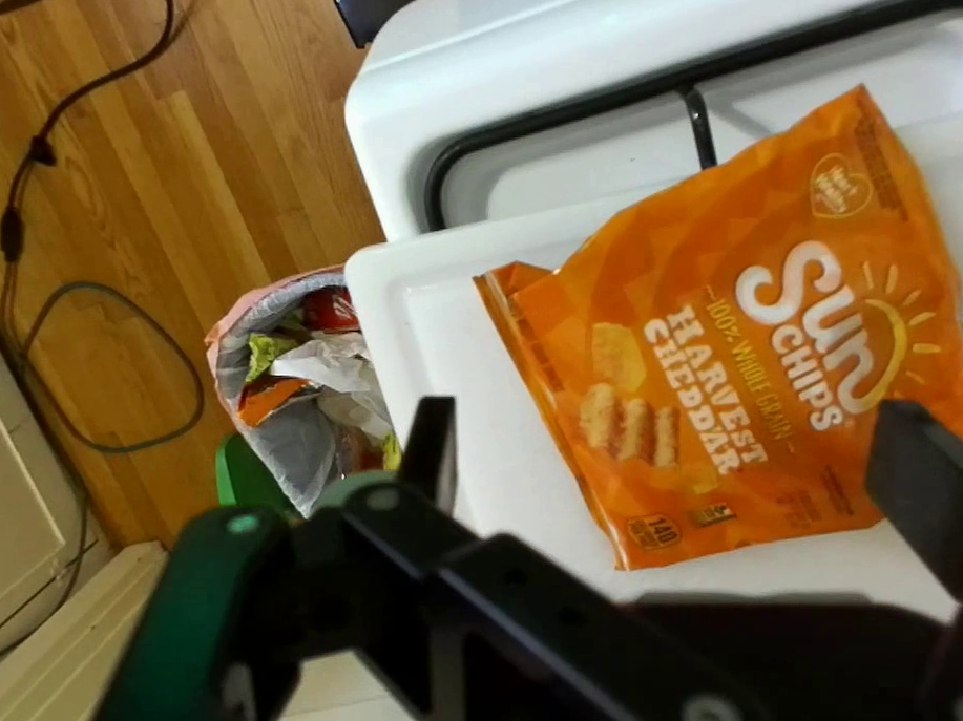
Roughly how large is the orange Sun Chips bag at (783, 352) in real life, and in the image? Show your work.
Real size ≈ 14.7 cm
Edge pixels: (568, 461), (952, 268)
Apparent size = √((952 − 568)² + (461 − 268)²) = 430 px
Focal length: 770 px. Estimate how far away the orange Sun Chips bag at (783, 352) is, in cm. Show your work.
Distance from the camera = focal length × real size ÷ apparent size = 770 × 14.7 ÷ 430 = 26.3 cm
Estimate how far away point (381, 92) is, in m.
0.313
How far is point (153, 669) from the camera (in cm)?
8.2
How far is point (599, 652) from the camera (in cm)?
7.7
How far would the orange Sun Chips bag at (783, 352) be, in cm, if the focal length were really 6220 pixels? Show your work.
Distance from the camera = focal length × real size ÷ apparent size = 6220 × 14.7 ÷ 430 = 212.6 cm
